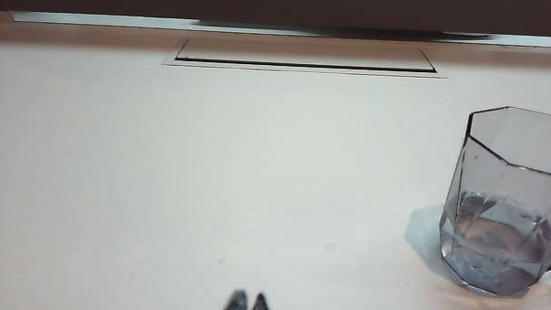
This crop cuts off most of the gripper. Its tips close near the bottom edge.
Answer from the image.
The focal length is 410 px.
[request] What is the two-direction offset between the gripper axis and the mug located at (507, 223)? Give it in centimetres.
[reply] right 13.2, then down 7.7
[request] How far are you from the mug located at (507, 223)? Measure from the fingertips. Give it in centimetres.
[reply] 19.7
